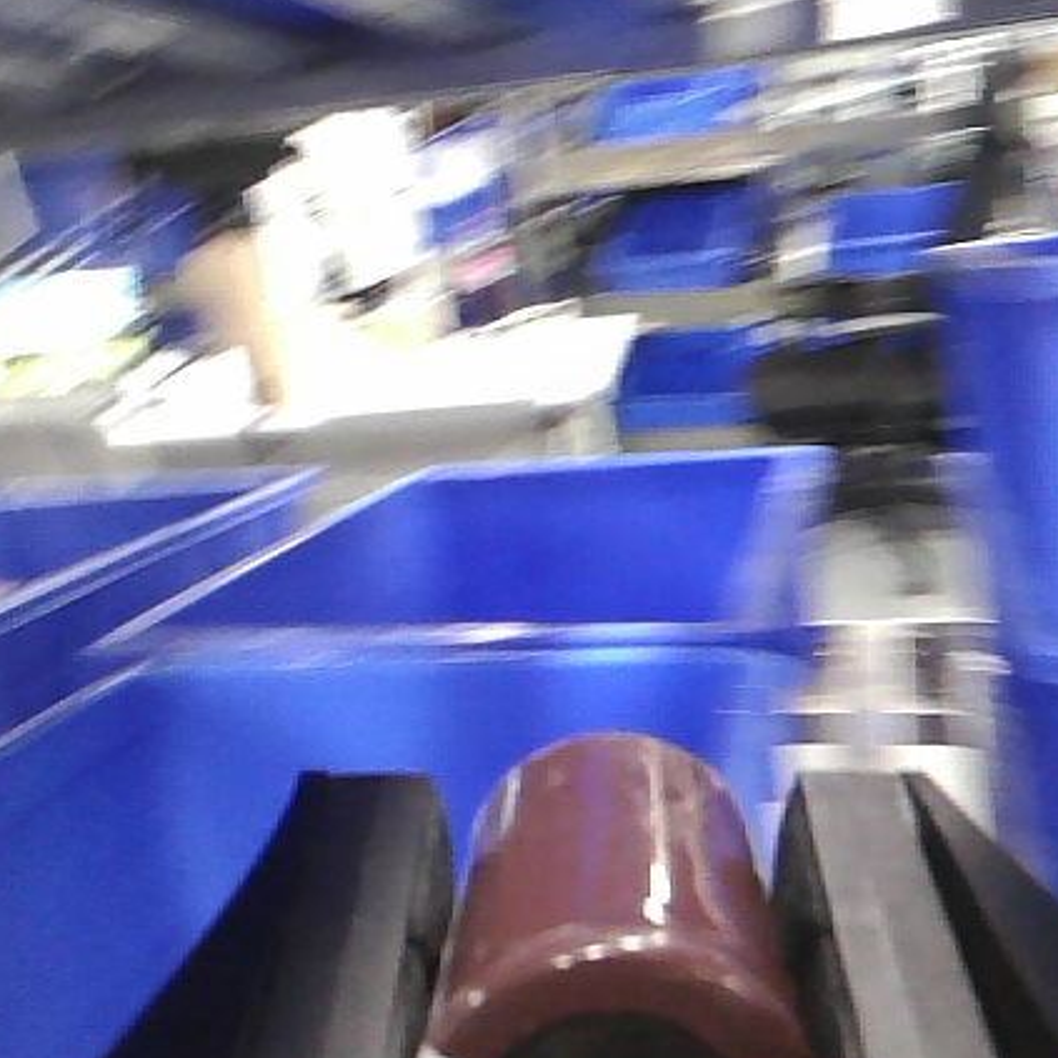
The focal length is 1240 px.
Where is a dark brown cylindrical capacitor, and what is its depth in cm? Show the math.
Position in the image: (611, 926)
Opposite edges: (448, 947), (781, 947)
Span in the image = 781 - 448 = 333 px
Physical span ≈ 2.7 cm
Depth = focal length · physical span / span in the image = 1240 · 2.7 / 333 = 10.1 cm
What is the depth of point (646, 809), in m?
0.11
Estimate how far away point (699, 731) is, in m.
0.56
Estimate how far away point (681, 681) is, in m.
0.55
